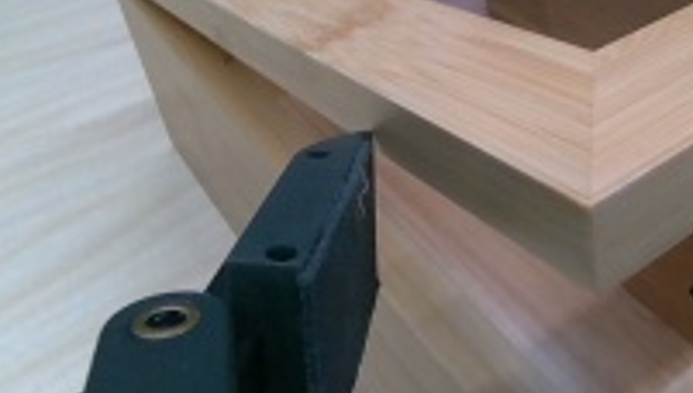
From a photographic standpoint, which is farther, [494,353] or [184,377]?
[494,353]

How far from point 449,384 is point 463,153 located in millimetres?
54

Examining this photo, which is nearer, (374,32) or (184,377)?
(184,377)

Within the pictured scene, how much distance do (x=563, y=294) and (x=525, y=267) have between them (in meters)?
0.015

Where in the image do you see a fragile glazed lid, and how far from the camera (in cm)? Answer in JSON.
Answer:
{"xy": [646, 67], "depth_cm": 8.6}

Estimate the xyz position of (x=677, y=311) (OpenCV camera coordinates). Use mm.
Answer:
(94, 33, 202)

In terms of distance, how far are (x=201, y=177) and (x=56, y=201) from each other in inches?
2.18

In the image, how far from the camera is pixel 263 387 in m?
0.077

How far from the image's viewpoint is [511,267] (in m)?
0.229

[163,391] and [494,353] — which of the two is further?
[494,353]

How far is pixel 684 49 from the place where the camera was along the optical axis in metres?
0.087

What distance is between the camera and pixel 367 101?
0.335 ft

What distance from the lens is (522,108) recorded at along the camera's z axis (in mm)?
85

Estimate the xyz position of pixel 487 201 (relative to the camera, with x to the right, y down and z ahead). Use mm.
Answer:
(17, 1, 85)

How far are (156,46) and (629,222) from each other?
0.639 ft

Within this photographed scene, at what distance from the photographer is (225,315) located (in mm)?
71

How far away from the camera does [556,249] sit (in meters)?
0.078

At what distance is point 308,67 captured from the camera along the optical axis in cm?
12.4
